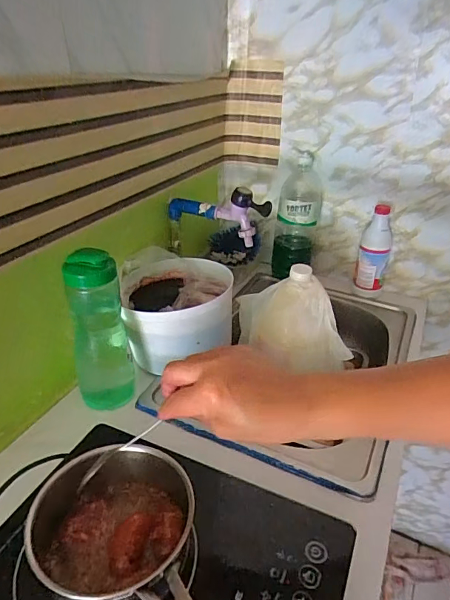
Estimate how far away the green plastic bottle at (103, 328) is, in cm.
66.6
